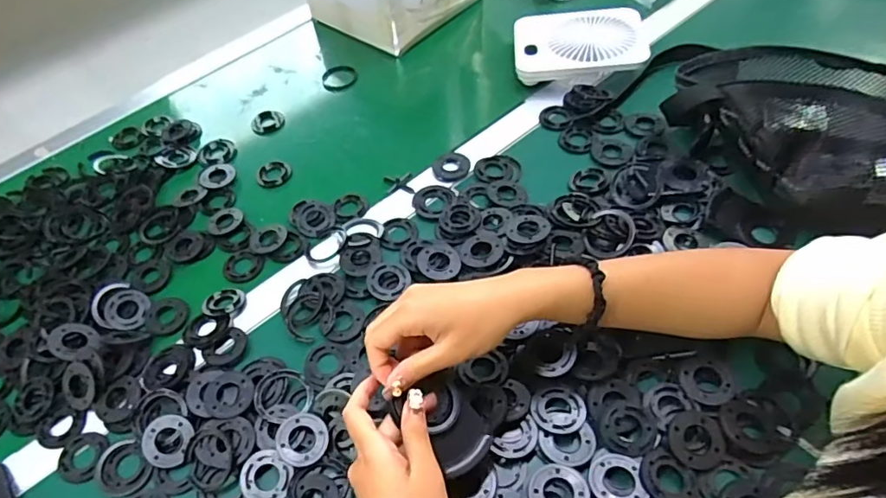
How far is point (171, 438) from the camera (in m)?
0.460
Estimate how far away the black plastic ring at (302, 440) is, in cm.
44.5
